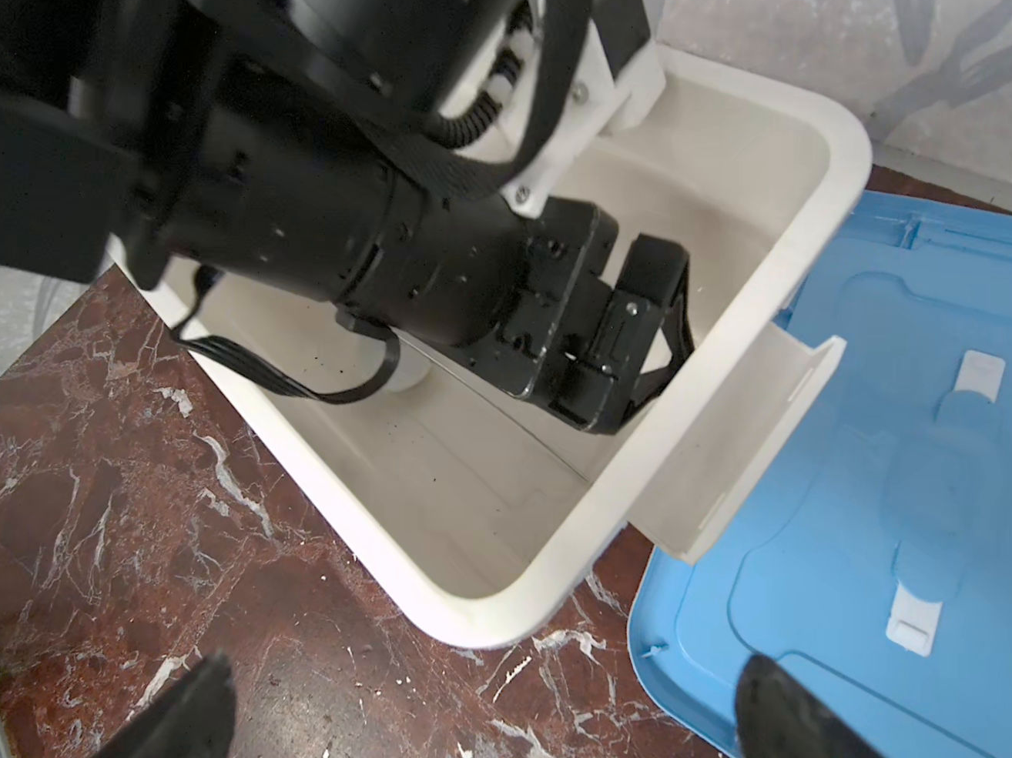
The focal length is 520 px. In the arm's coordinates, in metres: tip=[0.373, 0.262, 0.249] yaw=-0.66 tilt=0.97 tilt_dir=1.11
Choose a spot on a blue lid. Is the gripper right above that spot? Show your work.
Blue lid: at (957, 472)
Going straight down, the gripper lands at: (585, 669)
Gap right in the image ~ 0.210 m
Gap up in the image ~ 0.088 m
Image right, in the arm's axes = (cos(yaw), sin(yaw)) = (cos(-0.66), sin(-0.66)) = (0.790, -0.613)
Image up, in the arm's axes = (-sin(yaw), cos(yaw)) = (0.613, 0.790)
Move = gap right * image right + gap up * image up = 0.210 * (0.790, -0.613) + 0.088 * (0.613, 0.790) = (0.220, -0.059) m
Target = tip + move = (0.373, 0.262) + (0.220, -0.059) = (0.593, 0.203) m
Distance to move = sqrt(0.220**2 + (-0.059)**2) = 0.228 m
Lined up (within 0.02 m)? 0.228 >= 0.02, so no
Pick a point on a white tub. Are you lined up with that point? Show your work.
White tub: at (478, 617)
Going straight down, the gripper lands at: (585, 669)
Gap right in the image ~ -0.016 m
Gap up in the image ~ 0.014 m
Image right, in the arm's axes = (cos(yaw), sin(yaw)) = (cos(-0.66), sin(-0.66)) = (0.790, -0.613)
Image up, in the arm's axes = (-sin(yaw), cos(yaw)) = (0.613, 0.790)
Move = gap right * image right + gap up * image up = -0.016 * (0.790, -0.613) + 0.014 * (0.613, 0.790) = (-0.004, 0.021) m
Target = tip + move = (0.373, 0.262) + (-0.004, 0.021) = (0.369, 0.283) m
Distance to move = sqrt((-0.004)**2 + 0.021**2) = 0.021 m
Lined up (within 0.02 m)? 0.021 >= 0.02, so no
